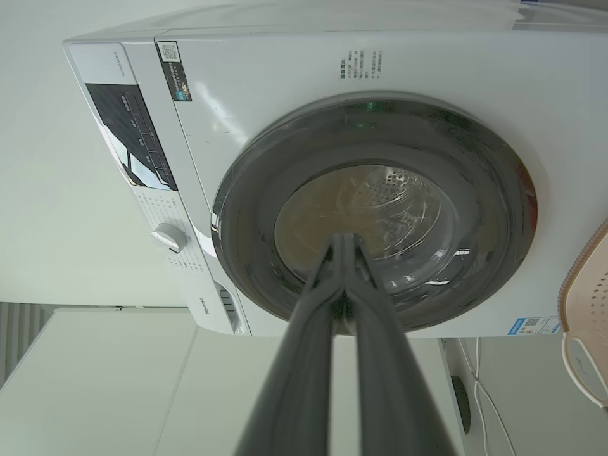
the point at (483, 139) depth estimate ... 34.7 centimetres.
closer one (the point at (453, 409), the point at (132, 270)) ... The point at (453, 409).
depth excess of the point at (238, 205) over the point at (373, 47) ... 11.5 centimetres.
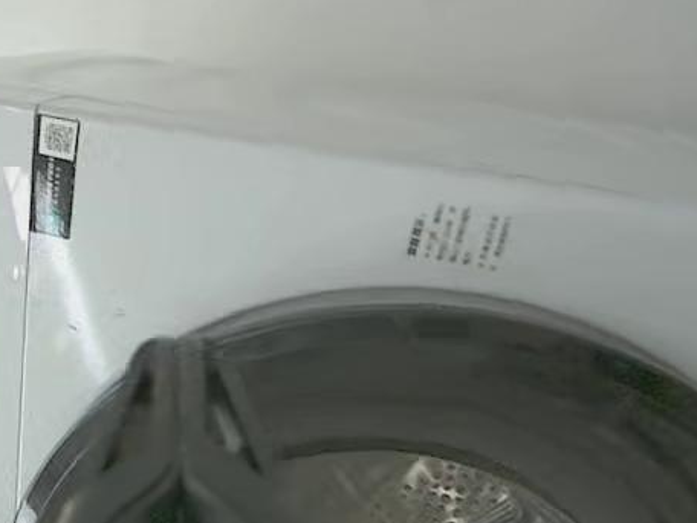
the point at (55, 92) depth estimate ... 43.5 centimetres.
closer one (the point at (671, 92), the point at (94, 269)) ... The point at (94, 269).
